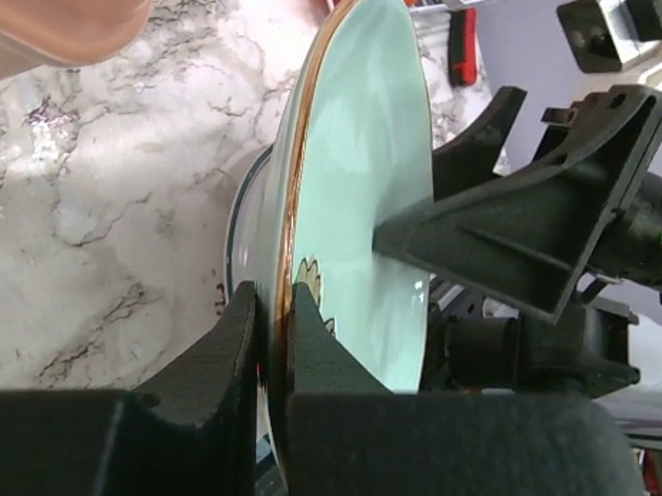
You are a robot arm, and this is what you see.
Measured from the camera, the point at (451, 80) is 61.9cm away.
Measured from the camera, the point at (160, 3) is 31.1cm away.
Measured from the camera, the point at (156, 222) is 29.5cm away.
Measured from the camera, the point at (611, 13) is 26.0cm away.
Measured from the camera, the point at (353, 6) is 15.7cm away.
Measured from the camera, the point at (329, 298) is 20.7cm away.
